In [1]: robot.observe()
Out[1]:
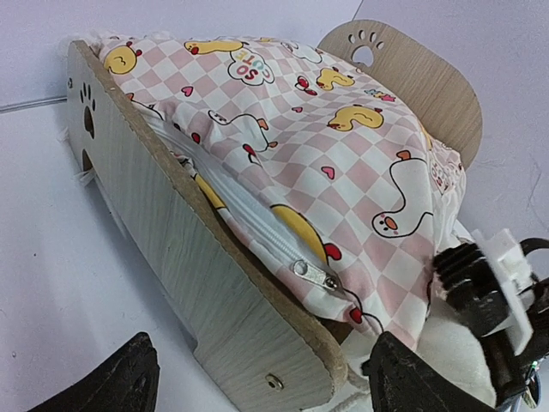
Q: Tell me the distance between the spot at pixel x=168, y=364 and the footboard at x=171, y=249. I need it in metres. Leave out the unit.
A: 0.114
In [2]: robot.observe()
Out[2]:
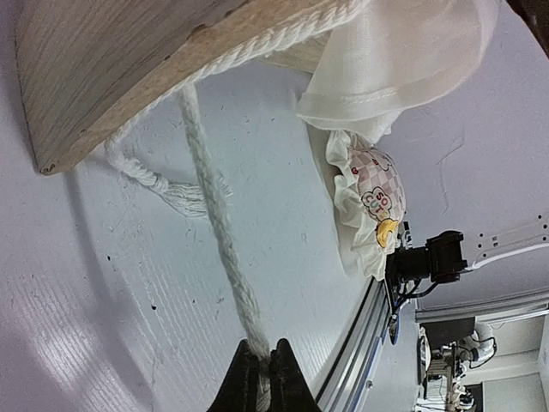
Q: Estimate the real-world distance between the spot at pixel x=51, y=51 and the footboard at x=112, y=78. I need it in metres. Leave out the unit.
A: 0.040
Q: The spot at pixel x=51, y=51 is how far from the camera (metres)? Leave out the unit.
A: 0.072
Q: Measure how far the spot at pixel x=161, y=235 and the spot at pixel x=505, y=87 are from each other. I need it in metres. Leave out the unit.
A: 0.731
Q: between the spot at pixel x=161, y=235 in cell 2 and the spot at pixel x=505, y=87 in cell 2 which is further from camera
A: spot at pixel x=505, y=87 in cell 2
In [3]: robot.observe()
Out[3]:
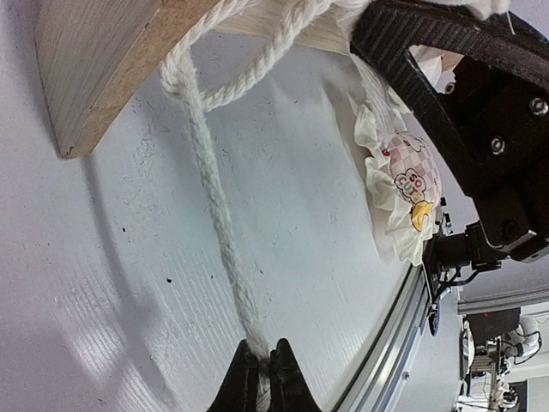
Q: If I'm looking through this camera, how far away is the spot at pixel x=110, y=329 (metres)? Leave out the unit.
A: 0.107
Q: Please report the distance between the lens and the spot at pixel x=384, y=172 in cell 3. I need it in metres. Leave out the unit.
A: 0.324
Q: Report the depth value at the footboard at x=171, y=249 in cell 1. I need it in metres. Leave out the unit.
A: 0.170
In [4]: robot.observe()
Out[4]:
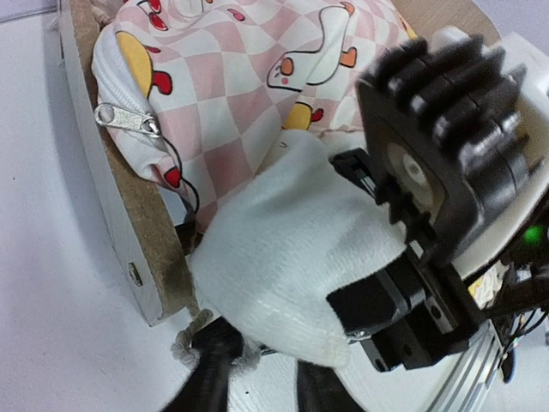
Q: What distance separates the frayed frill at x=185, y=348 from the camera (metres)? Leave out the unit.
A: 0.114
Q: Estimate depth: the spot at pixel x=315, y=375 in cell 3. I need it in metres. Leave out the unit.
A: 0.195
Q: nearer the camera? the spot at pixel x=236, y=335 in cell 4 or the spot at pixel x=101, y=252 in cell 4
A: spot at pixel x=236, y=335 in cell 4
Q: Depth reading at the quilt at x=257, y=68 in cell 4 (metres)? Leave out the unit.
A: 0.121
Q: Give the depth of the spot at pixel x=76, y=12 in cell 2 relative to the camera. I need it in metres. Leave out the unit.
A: 0.062
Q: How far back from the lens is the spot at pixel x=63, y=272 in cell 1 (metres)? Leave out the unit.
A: 0.220
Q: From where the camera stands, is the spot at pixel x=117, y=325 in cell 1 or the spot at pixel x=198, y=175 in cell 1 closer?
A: spot at pixel x=198, y=175 in cell 1
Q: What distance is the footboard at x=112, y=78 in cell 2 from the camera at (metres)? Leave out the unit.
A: 0.063
